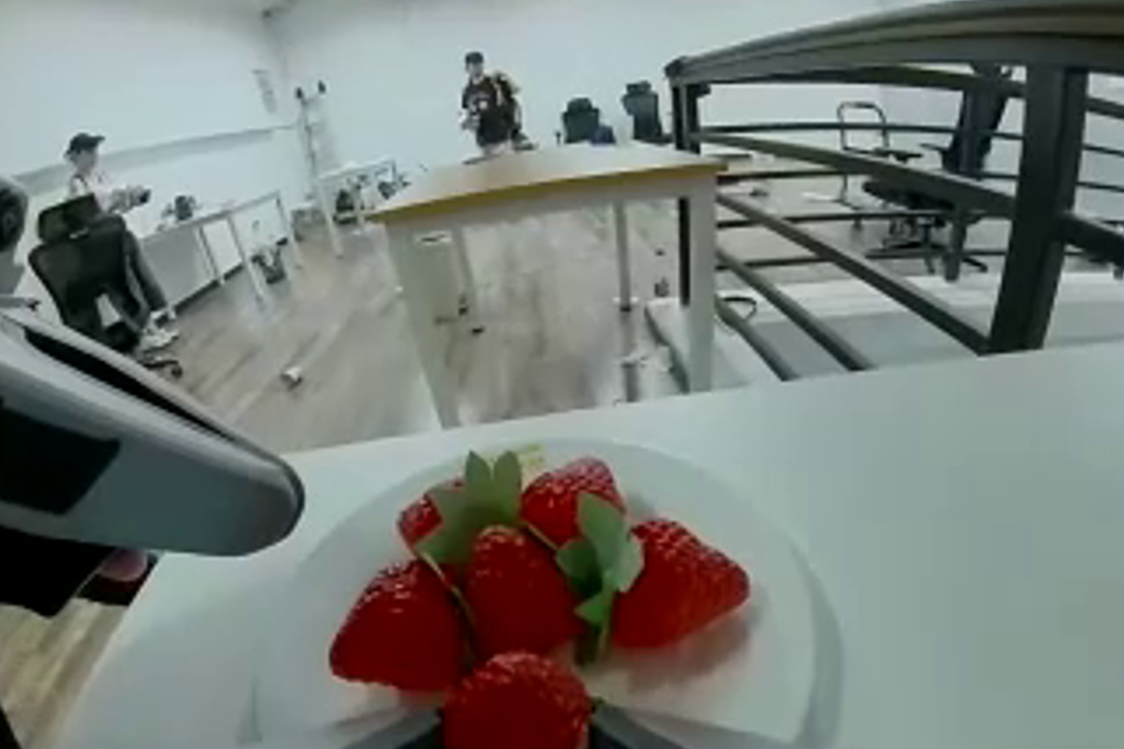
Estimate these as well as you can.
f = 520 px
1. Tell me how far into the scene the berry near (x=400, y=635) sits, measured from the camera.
Approximately 12.1 cm.
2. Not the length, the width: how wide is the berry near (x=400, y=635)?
Approximately 3.0 cm.
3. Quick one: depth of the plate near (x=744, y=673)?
Approximately 11.4 cm.
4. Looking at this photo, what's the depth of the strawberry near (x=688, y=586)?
Approximately 12.2 cm.
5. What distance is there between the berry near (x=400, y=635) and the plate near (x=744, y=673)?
Approximately 8.2 cm.
